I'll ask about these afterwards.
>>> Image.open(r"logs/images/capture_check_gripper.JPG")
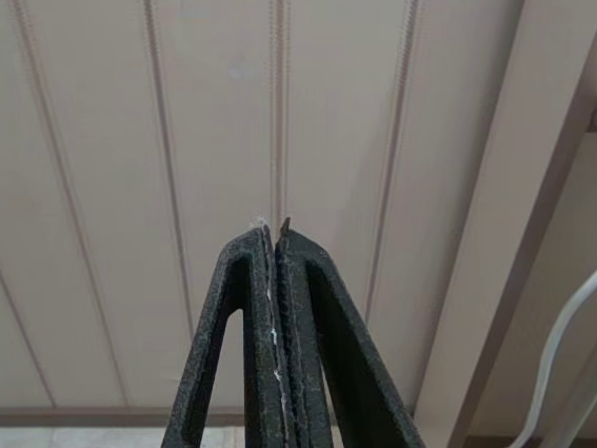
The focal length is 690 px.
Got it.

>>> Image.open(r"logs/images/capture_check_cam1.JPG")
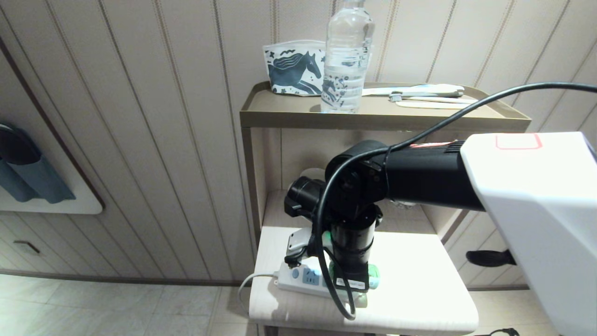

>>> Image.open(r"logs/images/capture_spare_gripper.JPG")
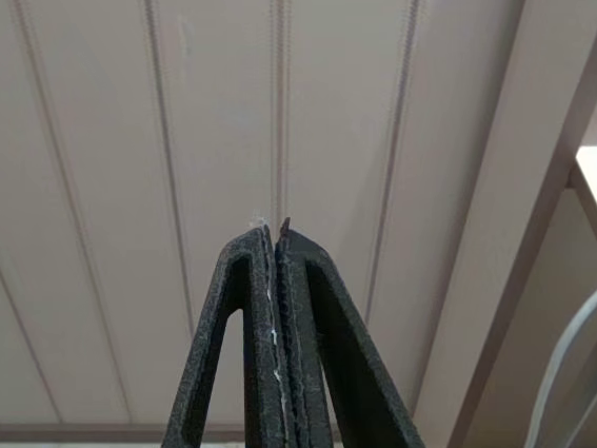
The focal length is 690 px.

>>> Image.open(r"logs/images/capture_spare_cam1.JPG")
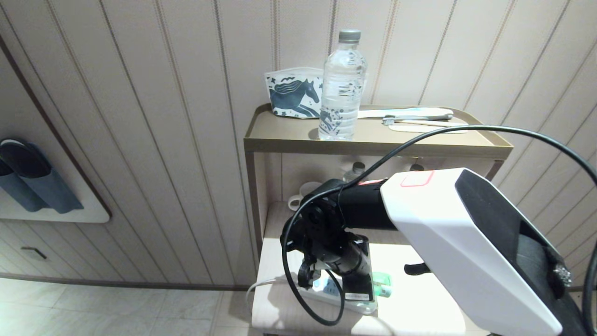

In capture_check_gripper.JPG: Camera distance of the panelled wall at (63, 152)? 0.67 metres
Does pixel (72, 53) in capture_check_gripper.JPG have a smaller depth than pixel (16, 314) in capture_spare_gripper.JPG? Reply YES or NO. YES
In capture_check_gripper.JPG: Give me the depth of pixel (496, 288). 0.63 metres
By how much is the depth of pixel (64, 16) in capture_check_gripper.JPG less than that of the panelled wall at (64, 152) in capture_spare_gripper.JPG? 0.09 metres
